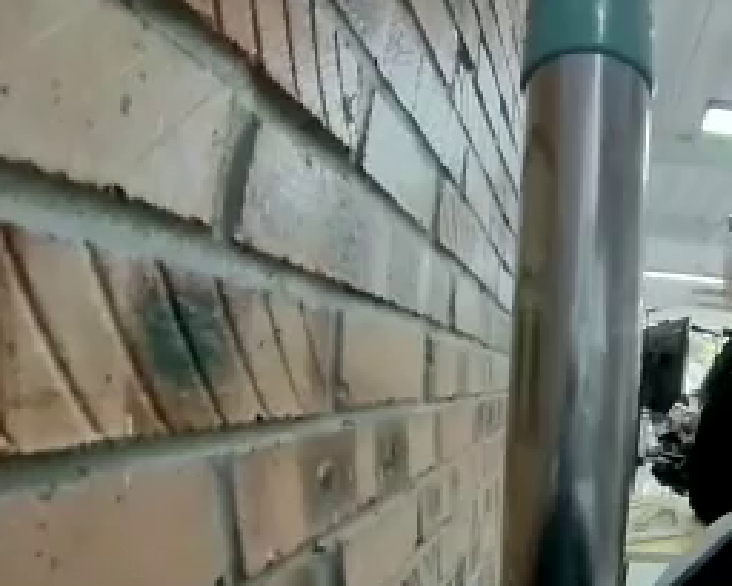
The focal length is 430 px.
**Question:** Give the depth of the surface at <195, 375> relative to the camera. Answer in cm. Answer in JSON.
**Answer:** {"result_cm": 14.2}

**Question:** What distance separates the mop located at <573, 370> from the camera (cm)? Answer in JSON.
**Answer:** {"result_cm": 7.2}

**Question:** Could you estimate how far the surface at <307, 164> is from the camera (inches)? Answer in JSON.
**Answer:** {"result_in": 7.8}

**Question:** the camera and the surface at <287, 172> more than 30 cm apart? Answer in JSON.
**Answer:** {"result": false}

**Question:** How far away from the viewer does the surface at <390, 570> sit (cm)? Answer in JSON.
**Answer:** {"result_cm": 25.3}

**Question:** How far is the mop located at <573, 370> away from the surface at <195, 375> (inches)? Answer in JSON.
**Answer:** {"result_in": 4.6}

